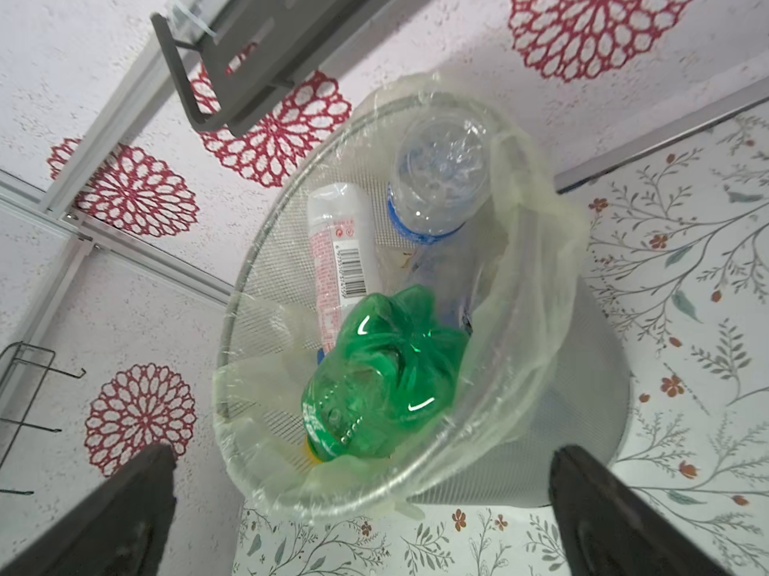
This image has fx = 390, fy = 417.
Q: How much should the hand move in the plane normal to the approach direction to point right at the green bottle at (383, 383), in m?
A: right: 0.008 m, down: 0.057 m
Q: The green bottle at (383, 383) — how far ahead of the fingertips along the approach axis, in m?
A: approx. 0.085 m
